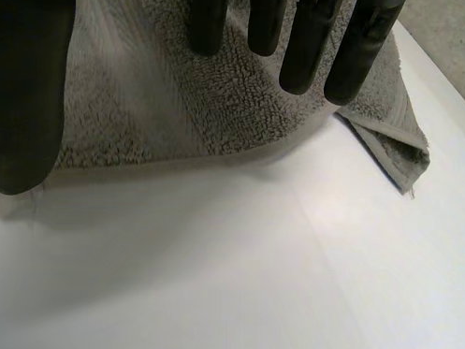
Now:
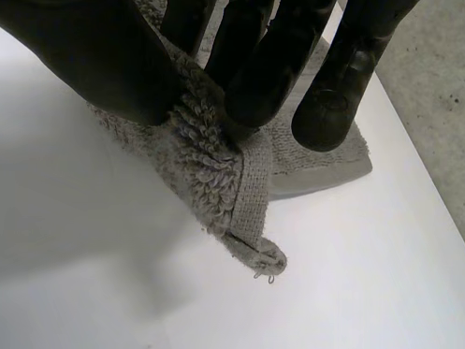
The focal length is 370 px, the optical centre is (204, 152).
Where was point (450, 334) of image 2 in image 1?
out of view
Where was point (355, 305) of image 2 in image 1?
out of view
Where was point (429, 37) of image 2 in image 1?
out of view
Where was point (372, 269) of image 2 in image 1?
out of view
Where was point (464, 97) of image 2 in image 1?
out of view
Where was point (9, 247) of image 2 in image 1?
out of view
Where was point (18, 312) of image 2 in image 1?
out of view
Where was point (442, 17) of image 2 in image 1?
out of view
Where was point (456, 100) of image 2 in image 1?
out of view
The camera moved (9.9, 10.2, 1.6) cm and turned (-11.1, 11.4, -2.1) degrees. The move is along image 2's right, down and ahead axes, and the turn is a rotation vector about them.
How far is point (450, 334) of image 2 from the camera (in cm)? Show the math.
Same point in image 1: out of view, so can't triangulate
Depth ≈ 34.1 cm
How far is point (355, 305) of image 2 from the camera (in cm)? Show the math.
Same point in image 1: out of view, so can't triangulate
Depth ≈ 24.3 cm
